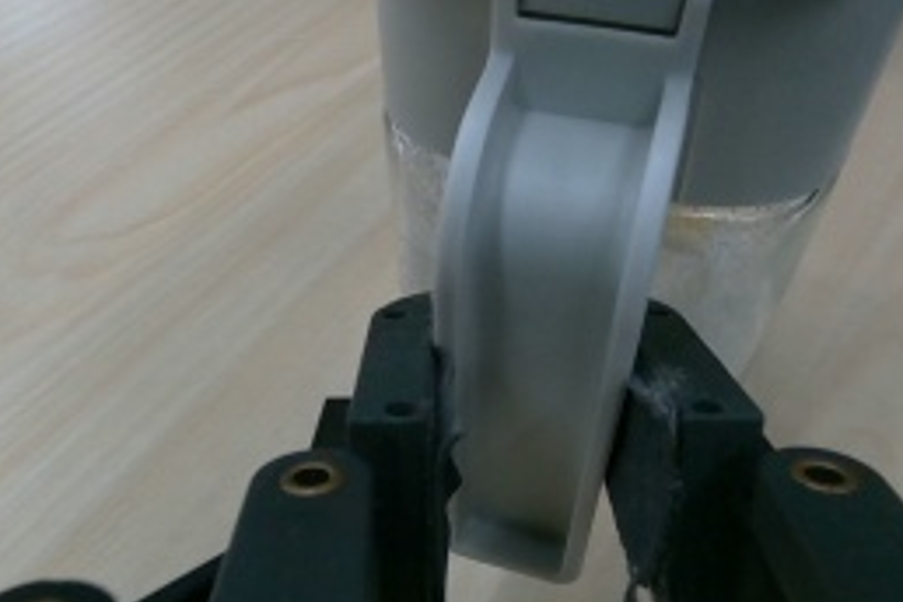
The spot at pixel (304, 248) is 0.0 cm above the table.
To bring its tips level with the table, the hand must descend 4.8 cm.
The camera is 13.8 cm above the table.
